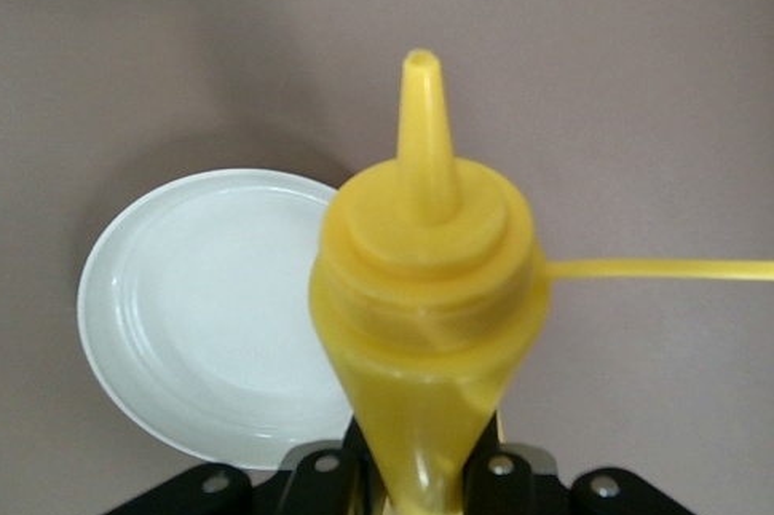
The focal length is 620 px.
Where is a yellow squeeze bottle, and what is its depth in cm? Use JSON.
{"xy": [428, 281], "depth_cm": 9.8}
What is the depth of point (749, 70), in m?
0.348
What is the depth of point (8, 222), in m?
0.342
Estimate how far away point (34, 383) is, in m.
0.381
